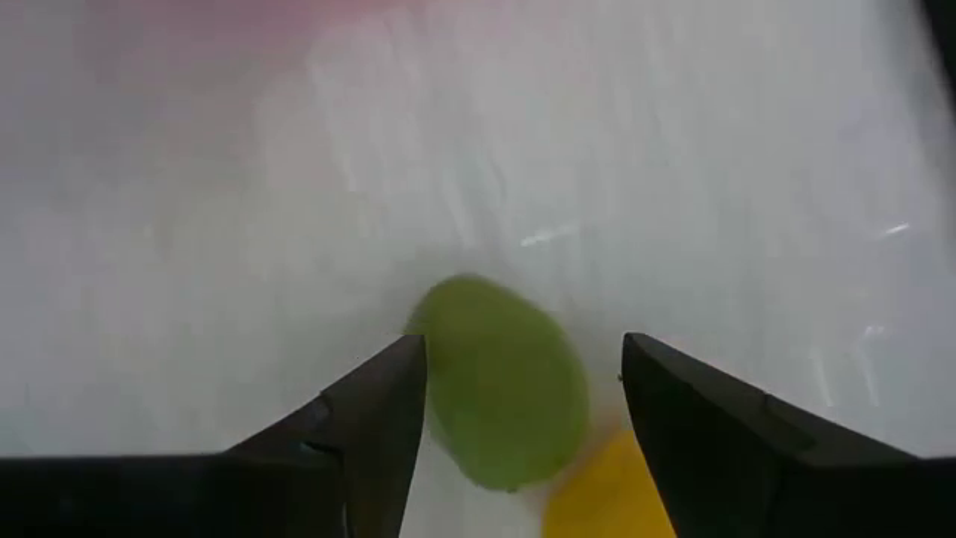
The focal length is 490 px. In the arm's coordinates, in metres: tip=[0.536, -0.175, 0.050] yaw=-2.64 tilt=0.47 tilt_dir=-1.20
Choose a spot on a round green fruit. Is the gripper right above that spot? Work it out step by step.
Round green fruit: at (501, 380)
Spot straight below the gripper: (506, 346)
Error right in the image ≈ -0.001 m
Error up in the image ≈ -0.010 m
Image right, in the arm's axes = (cos(yaw), sin(yaw)) = (cos(-2.64), sin(-2.64)) = (-0.877, -0.481)
Image up, in the arm's axes = (-sin(yaw), cos(yaw)) = (0.481, -0.877)
Move = error right × image right + error up × image up = -0.001 × (-0.877, -0.481) + (-0.010) × (0.481, -0.877) = (-0.004, 0.009) m
Goal = tip + move = (0.536, -0.175) + (-0.004, 0.009) = (0.532, -0.166) m
Length of the move = √((-0.004)² + 0.009²) = 0.010 m
Lined up (within 0.02 m)? 0.010 < 0.02, so yes
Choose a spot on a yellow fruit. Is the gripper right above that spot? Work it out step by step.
Yellow fruit: at (611, 501)
Spot straight below the gripper: (506, 346)
Error right in the image ≈ 0.034 m
Error up in the image ≈ -0.047 m
Image right, in the arm's axes = (cos(yaw), sin(yaw)) = (cos(-2.64), sin(-2.64)) = (-0.877, -0.481)
Image up, in the arm's axes = (-sin(yaw), cos(yaw)) = (0.481, -0.877)
Move = error right × image right + error up × image up = 0.034 × (-0.877, -0.481) + (-0.047) × (0.481, -0.877) = (-0.052, 0.025) m
Goal = tip + move = (0.536, -0.175) + (-0.052, 0.025) = (0.484, -0.150) m
Length of the move = √((-0.052)² + 0.025²) = 0.058 m
Lined up (within 0.02 m)? 0.058 ≥ 0.02, so no
